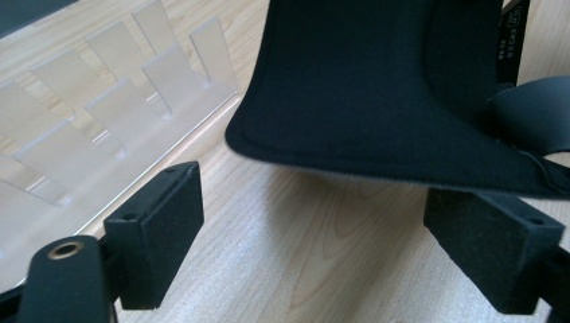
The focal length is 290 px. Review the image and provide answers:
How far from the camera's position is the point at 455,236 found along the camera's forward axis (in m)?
0.087

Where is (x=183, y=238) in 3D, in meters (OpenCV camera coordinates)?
(-0.031, 0.023, 0.088)

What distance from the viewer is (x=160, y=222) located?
0.073 meters

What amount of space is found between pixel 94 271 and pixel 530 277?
0.093 metres

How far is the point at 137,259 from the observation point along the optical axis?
67mm

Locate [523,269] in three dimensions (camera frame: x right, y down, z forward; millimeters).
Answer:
(54, 24, 66)

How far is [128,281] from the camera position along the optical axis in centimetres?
6.9

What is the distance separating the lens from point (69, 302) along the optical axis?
49mm

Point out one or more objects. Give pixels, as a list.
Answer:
- strap (530,115)

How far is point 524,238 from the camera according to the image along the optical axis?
0.064m

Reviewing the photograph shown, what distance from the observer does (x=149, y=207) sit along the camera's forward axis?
7.0 cm

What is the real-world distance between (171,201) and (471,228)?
83mm

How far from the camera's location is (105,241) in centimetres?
6.6
